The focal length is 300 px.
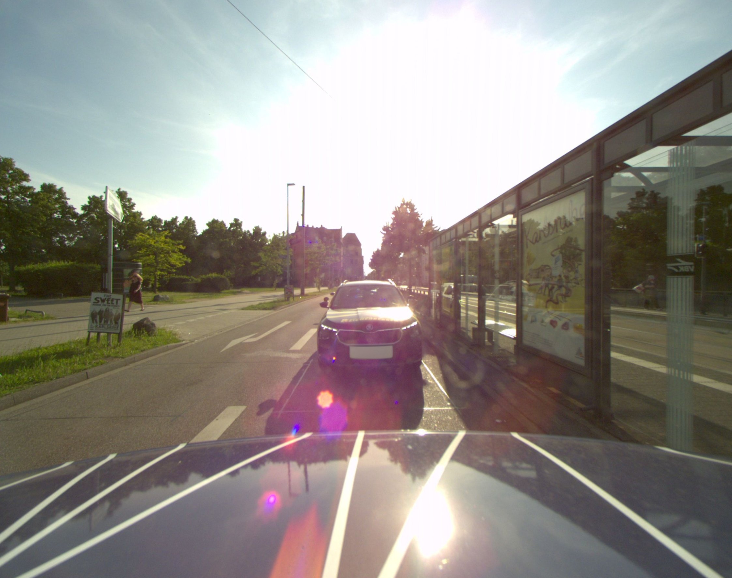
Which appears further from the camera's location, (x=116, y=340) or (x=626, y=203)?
(x=116, y=340)

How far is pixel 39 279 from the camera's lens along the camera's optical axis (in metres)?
23.3

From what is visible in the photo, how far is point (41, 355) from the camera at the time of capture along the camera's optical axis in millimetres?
6075

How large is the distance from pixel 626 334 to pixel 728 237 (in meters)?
18.7

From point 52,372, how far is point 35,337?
14.2 feet

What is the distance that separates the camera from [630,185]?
2.64m

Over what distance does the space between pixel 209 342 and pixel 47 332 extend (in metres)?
4.84

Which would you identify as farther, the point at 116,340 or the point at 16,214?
the point at 16,214

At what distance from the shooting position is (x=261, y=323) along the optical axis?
11.9 m

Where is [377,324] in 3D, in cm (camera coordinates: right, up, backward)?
(19, -58, -483)

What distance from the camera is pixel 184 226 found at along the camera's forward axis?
157ft

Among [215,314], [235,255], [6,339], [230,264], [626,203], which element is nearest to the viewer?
[626,203]

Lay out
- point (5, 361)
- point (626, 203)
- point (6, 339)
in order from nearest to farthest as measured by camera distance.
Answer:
point (626, 203)
point (5, 361)
point (6, 339)

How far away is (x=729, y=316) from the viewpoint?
1156 cm

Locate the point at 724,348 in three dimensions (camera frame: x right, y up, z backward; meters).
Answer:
(9.23, -1.52, -7.83)

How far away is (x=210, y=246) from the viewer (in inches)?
1947

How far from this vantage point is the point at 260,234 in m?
59.9

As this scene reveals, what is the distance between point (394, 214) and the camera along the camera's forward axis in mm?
17242

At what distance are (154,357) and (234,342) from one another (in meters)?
2.11

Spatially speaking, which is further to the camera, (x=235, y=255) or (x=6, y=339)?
(x=235, y=255)

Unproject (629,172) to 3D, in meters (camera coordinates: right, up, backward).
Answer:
(2.06, 0.91, -2.34)

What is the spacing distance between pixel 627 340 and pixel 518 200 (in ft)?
25.3

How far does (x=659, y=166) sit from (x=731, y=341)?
11148 mm
